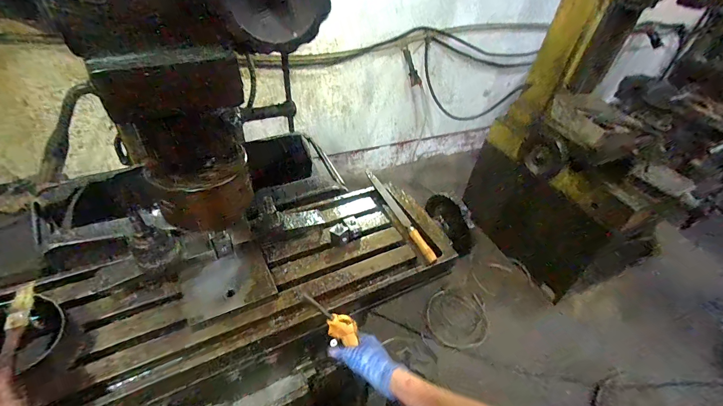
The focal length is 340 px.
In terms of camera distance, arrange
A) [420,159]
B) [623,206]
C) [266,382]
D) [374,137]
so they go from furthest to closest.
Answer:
[420,159]
[374,137]
[623,206]
[266,382]

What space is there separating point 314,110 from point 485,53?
1.102 meters

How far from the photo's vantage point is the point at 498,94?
229.3 cm

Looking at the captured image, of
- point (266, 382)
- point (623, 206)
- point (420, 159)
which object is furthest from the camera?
point (420, 159)

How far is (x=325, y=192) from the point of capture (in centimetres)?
72.6

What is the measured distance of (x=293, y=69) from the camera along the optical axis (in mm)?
1585

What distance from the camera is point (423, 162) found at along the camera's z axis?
2.364 metres

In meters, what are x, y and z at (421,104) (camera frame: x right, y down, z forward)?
(0.368, -0.603, 2.065)

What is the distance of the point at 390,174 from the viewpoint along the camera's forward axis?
2.291m

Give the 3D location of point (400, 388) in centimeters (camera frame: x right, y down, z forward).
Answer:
(5.7, 27.1, 49.5)

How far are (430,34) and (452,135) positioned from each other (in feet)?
2.490

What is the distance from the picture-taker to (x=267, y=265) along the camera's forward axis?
22.31 inches

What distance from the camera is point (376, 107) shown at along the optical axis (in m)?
1.976

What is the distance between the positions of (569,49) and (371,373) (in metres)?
1.441

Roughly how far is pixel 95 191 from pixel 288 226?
39.4 cm

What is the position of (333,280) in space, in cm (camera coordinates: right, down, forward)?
(-4.7, 12.8, 56.3)

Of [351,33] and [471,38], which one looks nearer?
[351,33]

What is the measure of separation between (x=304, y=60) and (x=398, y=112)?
69.8 centimetres

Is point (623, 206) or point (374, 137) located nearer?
point (623, 206)

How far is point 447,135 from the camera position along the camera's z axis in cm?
235.3

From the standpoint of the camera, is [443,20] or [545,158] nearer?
[545,158]

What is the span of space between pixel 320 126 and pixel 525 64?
133.4 cm

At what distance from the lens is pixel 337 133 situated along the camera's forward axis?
1.993m
